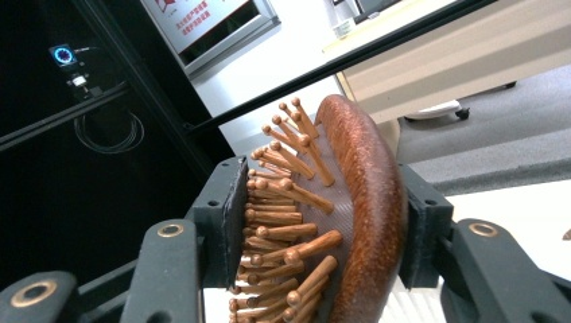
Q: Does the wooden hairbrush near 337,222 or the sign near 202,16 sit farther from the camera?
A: the sign
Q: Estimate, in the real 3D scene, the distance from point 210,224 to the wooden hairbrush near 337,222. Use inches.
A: 1.4 inches
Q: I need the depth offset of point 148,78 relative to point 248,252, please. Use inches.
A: 47.6 inches
